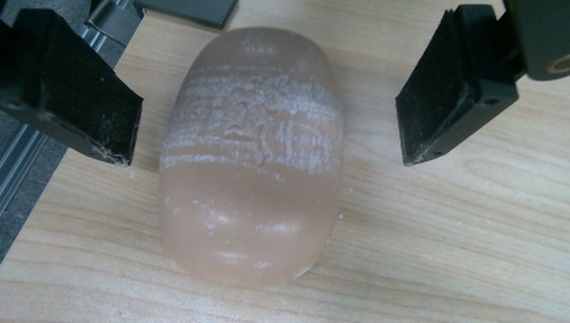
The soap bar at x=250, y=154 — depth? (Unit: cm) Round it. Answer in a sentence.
The soap bar at x=250, y=154 sits about 8 cm away.
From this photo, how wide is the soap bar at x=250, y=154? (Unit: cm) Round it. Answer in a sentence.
That'd be about 5 cm.
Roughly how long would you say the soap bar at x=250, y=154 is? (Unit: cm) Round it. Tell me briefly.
Estimated 7 cm.
